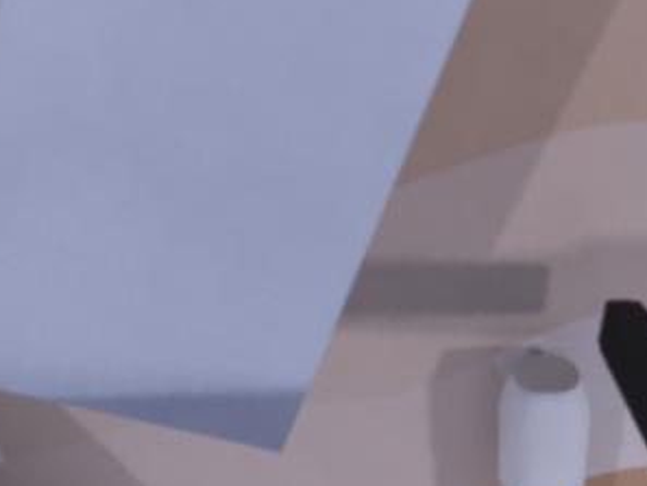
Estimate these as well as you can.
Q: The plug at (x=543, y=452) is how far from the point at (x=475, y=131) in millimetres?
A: approximately 45 mm
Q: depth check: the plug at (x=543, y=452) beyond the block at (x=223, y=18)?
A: yes
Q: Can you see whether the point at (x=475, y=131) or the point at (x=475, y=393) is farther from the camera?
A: the point at (x=475, y=393)
